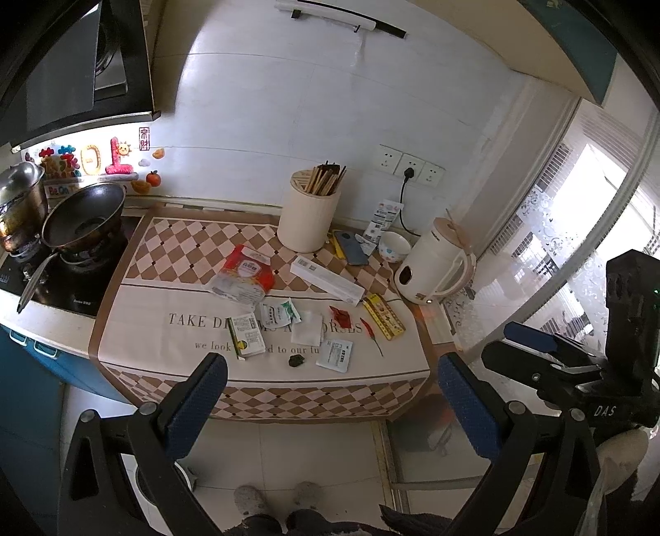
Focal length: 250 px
Operator: I'm checking: the spot at pixel 154,145 further than 40 centimetres from the camera?
Robot: Yes.
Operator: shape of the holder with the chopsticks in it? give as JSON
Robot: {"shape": "cylinder"}
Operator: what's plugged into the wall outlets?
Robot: a black plug with a cord
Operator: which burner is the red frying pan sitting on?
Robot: pan's black, not red
